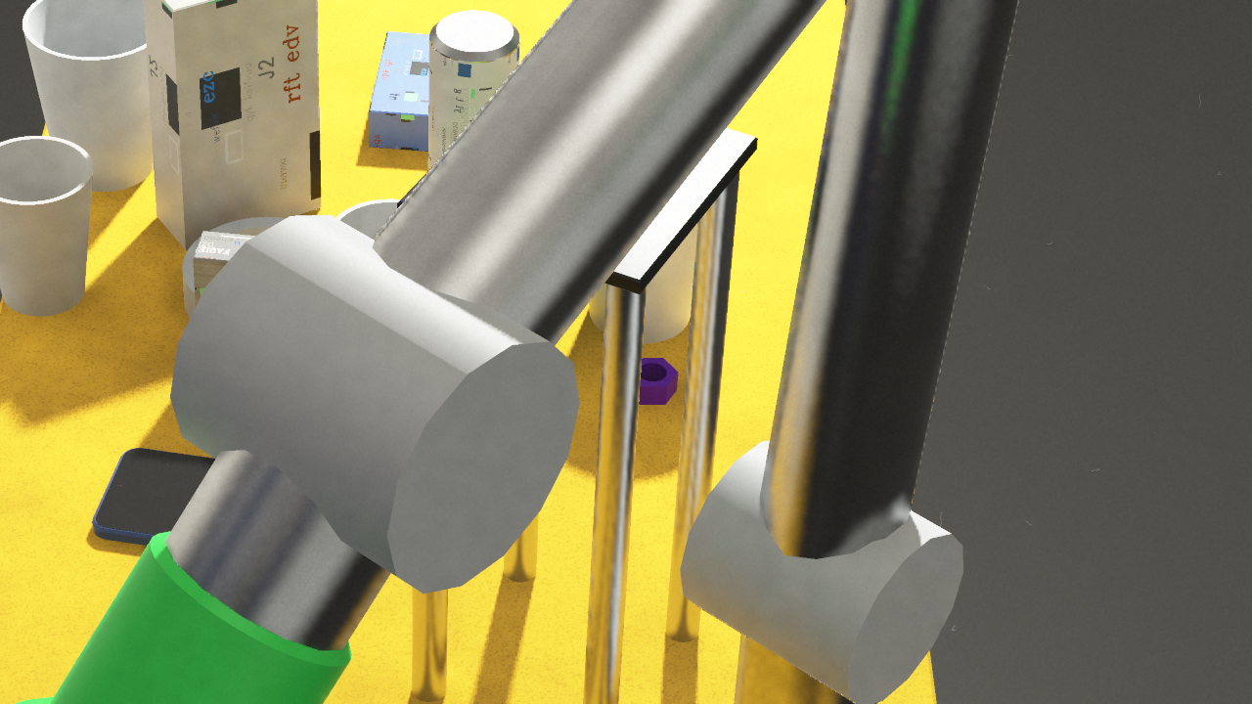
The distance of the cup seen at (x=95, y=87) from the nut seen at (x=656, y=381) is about 38 cm.
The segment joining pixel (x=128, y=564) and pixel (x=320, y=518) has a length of 71 cm.
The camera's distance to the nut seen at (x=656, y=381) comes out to 168 cm.
